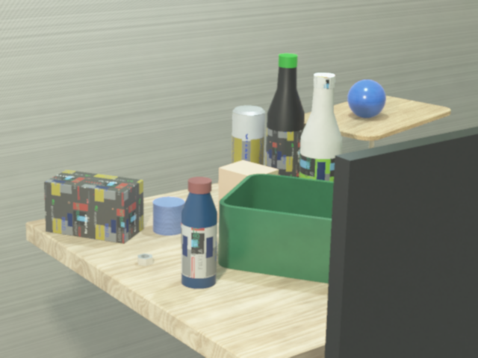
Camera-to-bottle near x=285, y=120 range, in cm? 162 cm
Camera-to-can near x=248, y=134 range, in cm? 167 cm
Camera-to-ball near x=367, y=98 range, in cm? 169 cm
